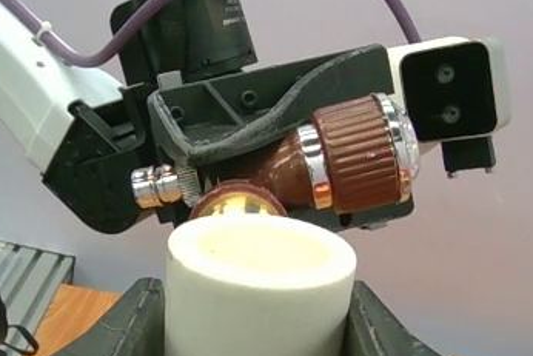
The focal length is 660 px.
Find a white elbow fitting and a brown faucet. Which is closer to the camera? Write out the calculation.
White elbow fitting: at (256, 318), depth ≈ 10.5 cm
Brown faucet: at (282, 171), depth ≈ 21.4 cm
Depths: 10.5 < 21.4
Answer: white elbow fitting
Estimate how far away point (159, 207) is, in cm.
26.8
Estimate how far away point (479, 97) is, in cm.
28.6
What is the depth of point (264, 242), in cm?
12.6
